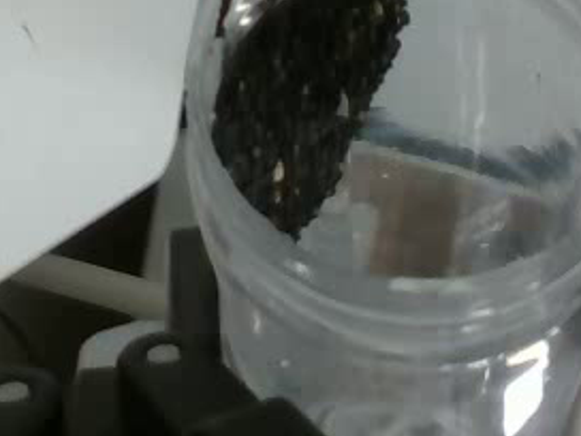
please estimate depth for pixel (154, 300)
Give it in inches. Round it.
52
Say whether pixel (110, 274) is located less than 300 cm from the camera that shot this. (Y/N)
Y.
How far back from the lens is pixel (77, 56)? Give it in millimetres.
731
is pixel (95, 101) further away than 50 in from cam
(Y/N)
N.
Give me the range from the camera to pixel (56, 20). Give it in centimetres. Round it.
69
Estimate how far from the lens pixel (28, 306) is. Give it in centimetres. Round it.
152
